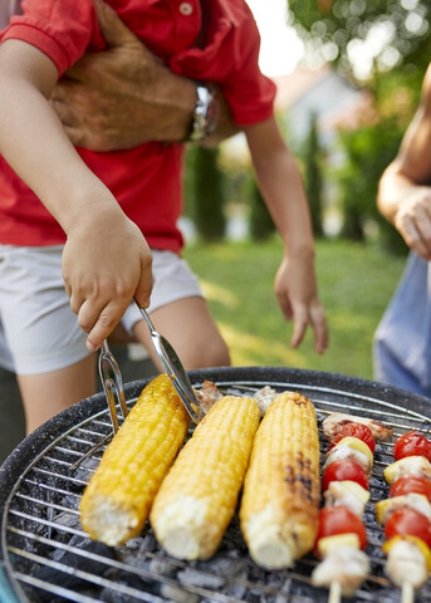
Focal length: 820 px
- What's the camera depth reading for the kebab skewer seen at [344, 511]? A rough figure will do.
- 619 millimetres
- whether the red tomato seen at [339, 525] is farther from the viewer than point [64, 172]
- no
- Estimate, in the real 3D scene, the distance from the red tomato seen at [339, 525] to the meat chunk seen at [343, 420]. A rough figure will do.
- 168 millimetres
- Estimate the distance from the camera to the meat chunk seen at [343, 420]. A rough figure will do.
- 766 millimetres
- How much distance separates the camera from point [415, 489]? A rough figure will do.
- 651 millimetres
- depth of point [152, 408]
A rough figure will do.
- 731 millimetres
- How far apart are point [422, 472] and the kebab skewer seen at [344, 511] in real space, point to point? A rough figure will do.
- 92 millimetres
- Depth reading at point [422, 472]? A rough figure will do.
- 673 millimetres
